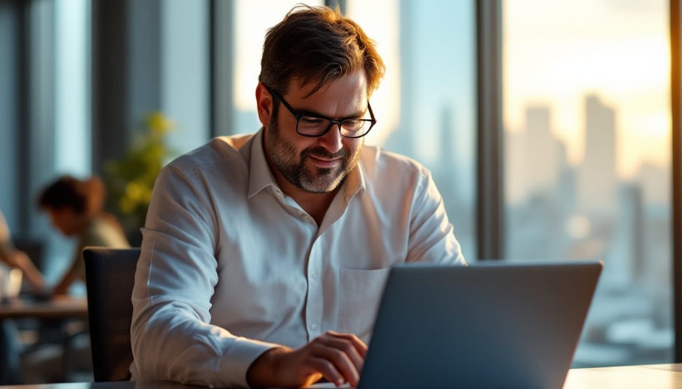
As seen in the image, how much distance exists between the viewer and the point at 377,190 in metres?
2.27

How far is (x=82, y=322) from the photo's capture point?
16.2ft

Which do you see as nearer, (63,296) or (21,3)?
(63,296)

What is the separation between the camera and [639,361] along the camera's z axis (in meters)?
4.32

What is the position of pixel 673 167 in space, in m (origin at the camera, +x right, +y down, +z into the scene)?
(1.18, -0.09, 3.97)

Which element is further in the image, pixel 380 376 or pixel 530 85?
pixel 530 85

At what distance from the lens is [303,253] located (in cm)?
217

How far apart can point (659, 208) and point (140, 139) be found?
380 cm

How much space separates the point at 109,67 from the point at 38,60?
159 centimetres

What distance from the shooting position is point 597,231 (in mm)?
4442

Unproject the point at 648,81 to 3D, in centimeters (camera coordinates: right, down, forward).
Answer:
(115, -42, 417)

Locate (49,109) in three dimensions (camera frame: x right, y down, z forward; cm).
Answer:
(-232, -68, 875)

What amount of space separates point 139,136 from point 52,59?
6.28 feet

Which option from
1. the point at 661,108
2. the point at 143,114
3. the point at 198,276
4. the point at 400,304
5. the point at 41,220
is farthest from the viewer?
the point at 41,220

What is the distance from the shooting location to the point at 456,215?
202 inches

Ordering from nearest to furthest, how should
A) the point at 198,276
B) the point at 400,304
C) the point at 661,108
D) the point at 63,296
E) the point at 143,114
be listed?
the point at 400,304 < the point at 198,276 < the point at 661,108 < the point at 63,296 < the point at 143,114

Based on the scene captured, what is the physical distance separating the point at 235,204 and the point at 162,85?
17.7 ft

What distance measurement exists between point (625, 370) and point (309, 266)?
0.61 meters

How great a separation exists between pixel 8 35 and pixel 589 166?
5.83m

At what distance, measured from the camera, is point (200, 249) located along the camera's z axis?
2034 millimetres

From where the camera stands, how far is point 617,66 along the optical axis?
14.1 ft

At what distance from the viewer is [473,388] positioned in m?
1.49

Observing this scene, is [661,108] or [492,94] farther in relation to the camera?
[492,94]
